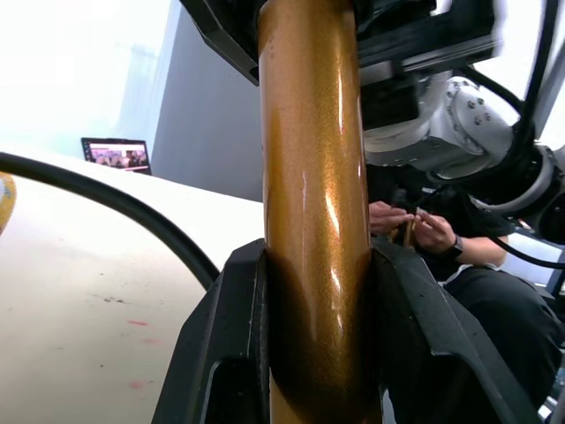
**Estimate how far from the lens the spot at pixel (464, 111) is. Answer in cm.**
22.1

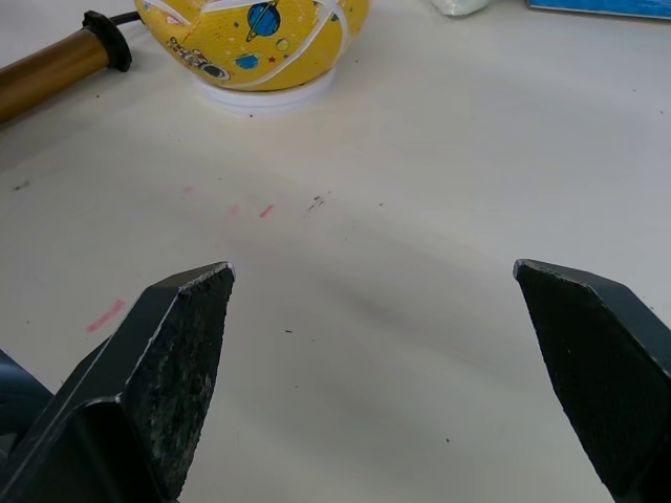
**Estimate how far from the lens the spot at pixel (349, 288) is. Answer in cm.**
20.5

